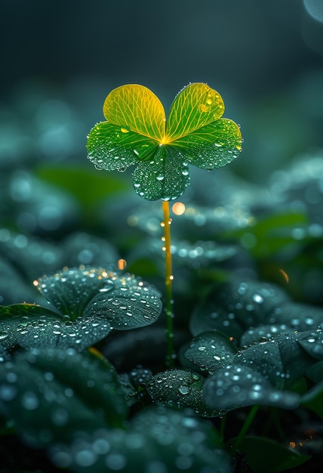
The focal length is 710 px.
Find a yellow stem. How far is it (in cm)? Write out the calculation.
Pixel: (167, 285)
Edges: (166, 200), (170, 366)
Size in the image = √((170 − 166)² + (366 − 200)²) = 166 px
Actual size ≈ 3.1 cm
Depth = focal length × actual size / size in the image = 710 × 3.1 / 166 = 13.3 cm
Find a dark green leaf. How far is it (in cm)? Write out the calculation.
Pixel: (148, 446)
Edges: (50, 453), (216, 443)
Size in the image = √((216 − 50)² + (453 − 443)²) = 166 px
Actual size ≈ 2.2 cm
Depth = focal length × actual size / size in the image = 710 × 2.2 / 166 = 9.4 cm
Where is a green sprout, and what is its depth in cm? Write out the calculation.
Pixel: (162, 149)
Edges: (146, 88), (169, 364)
Size in the image = √((169 − 146)² + (364 − 88)²) = 277 px
Actual size ≈ 4.9 cm
Depth = focal length × actual size / size in the image = 710 × 4.9 / 277 = 12.6 cm
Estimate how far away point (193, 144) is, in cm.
12.7
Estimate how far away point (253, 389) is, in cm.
10.3
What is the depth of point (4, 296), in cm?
14.2
